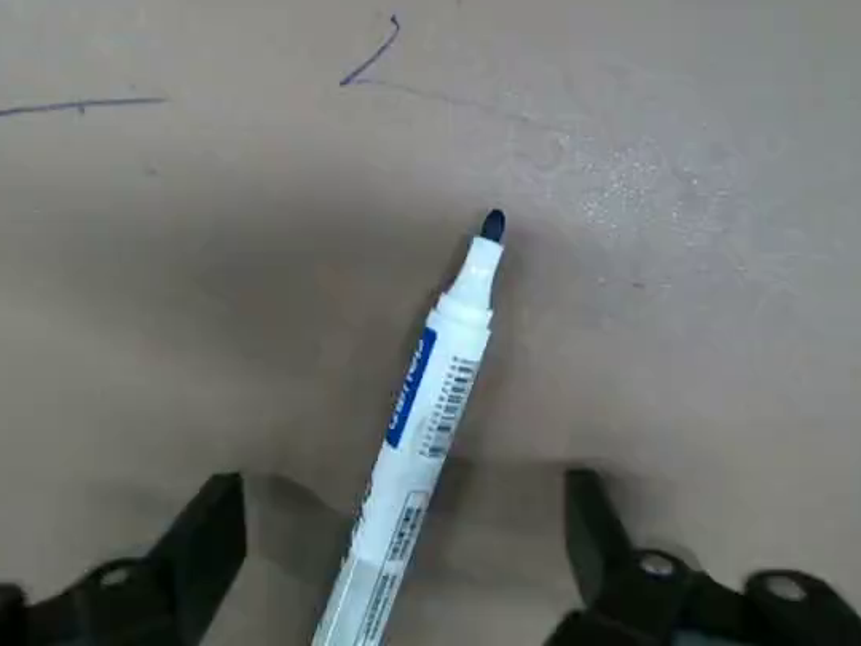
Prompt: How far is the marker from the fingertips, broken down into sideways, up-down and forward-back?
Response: Looks like 5 mm to the right, 22 mm up and 12 mm back.

